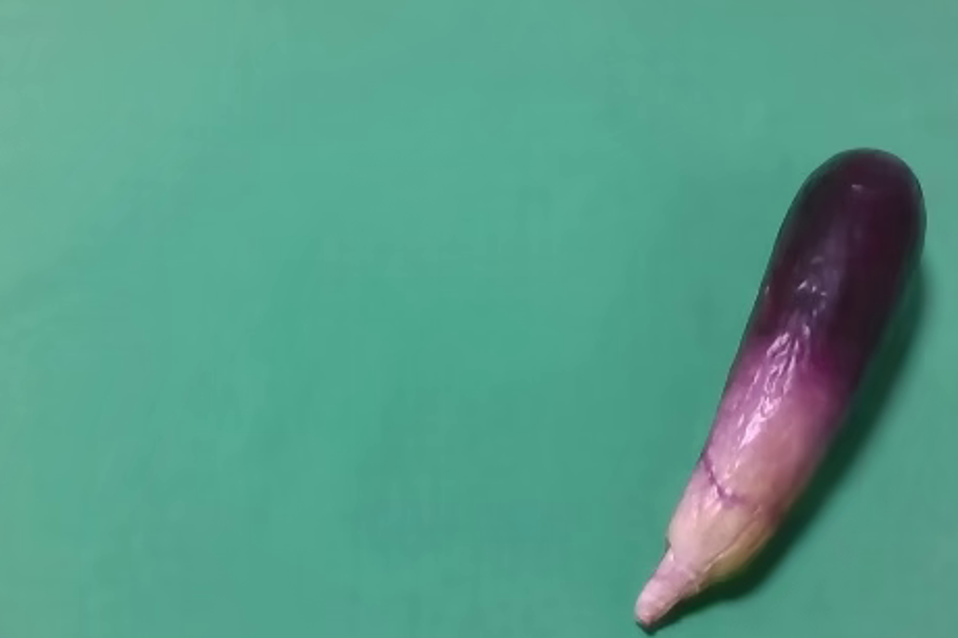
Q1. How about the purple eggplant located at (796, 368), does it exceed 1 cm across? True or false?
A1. True

